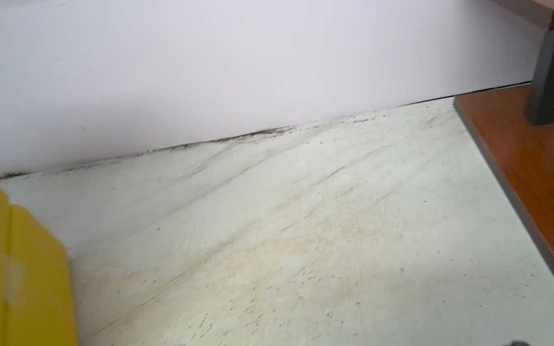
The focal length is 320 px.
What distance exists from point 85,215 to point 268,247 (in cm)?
25.4

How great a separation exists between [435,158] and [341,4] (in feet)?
0.670

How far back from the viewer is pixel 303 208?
359 millimetres

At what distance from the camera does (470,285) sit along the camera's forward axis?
0.241 metres

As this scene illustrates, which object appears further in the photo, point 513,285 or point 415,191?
point 415,191

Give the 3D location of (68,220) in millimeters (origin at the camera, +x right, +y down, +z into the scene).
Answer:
(-246, 55, 460)

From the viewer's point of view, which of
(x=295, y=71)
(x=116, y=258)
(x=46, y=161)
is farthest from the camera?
(x=46, y=161)

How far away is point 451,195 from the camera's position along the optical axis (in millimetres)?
312

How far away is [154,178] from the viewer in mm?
480

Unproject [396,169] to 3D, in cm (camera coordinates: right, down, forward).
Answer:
(14.2, -0.4, 36.2)

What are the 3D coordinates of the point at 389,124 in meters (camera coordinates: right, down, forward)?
(0.157, -0.063, 0.425)

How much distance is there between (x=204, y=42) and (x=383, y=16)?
8.66 inches

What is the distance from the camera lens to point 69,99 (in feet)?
1.605

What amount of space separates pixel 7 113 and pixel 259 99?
33.0 centimetres

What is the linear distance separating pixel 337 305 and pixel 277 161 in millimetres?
209

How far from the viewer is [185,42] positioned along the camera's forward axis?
427 mm

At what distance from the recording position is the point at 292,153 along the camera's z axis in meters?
0.436

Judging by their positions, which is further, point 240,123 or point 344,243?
point 240,123

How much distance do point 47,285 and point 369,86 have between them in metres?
0.394

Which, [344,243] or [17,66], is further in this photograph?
[17,66]

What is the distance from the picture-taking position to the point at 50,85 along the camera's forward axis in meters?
0.479

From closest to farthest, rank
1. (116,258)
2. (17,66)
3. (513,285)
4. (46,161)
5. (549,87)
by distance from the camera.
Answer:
(513,285) → (549,87) → (116,258) → (17,66) → (46,161)

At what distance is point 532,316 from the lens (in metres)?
0.209
